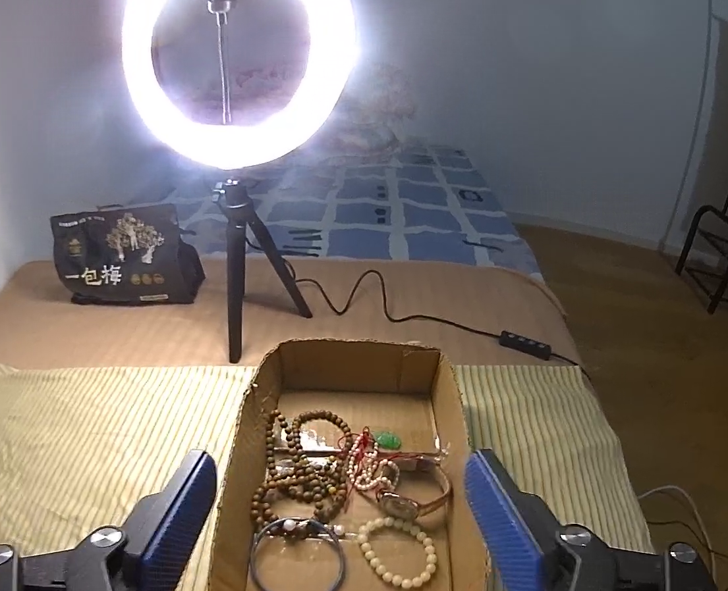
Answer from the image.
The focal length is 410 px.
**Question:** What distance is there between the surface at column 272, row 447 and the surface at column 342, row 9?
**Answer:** Looks like 369 millimeters.

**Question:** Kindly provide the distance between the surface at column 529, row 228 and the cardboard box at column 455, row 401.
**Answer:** It's about 1523 millimeters.

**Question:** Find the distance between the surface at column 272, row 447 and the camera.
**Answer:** It's about 329 millimeters away.

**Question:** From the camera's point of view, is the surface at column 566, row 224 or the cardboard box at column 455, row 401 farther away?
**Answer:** The surface at column 566, row 224 is the more distant one.

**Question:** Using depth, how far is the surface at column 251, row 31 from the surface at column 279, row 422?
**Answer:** Around 357 millimeters.

